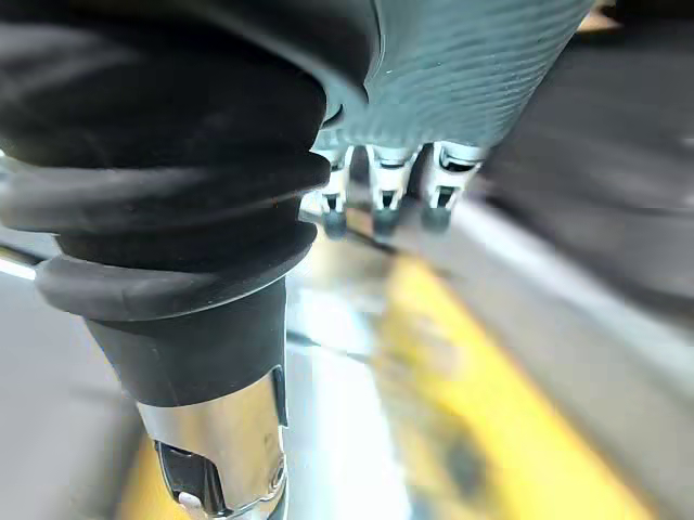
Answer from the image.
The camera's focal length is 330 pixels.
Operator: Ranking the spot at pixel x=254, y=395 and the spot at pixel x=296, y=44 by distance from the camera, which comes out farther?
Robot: spot at pixel x=254, y=395
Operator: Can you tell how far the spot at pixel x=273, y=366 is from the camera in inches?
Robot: 3.1
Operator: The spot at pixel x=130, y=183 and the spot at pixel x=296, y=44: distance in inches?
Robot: 1.4
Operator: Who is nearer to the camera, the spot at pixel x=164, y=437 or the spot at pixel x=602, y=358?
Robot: spot at pixel x=164, y=437
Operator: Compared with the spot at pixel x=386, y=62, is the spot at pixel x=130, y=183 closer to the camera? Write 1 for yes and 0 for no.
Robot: 1
